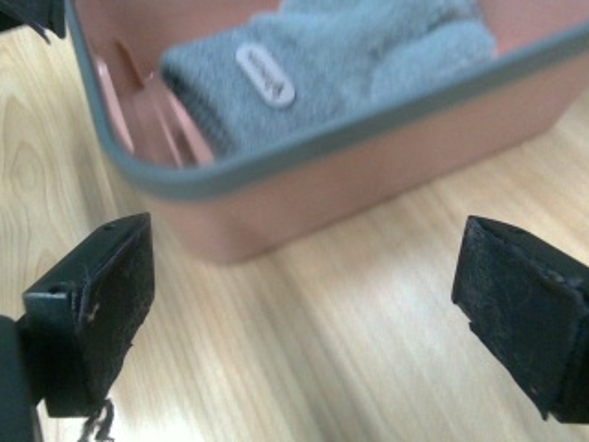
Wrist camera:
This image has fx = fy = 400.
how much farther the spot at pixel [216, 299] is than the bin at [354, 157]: 1.2 inches
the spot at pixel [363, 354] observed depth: 7.5 inches
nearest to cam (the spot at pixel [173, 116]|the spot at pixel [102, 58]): the spot at pixel [102, 58]
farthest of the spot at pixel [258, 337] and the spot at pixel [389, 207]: the spot at pixel [389, 207]
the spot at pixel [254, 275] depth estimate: 8.3 inches
